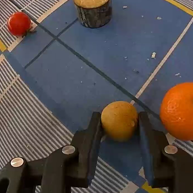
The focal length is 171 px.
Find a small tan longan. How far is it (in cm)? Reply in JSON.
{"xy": [119, 121], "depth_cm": 10.0}
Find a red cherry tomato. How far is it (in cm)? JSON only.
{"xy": [19, 23], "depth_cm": 14.6}
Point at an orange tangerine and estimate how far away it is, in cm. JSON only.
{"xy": [188, 111], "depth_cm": 9.2}
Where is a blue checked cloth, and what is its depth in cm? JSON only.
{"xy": [178, 44], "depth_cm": 14.5}
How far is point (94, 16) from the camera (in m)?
0.145
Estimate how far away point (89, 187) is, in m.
0.099
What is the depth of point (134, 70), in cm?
13.7
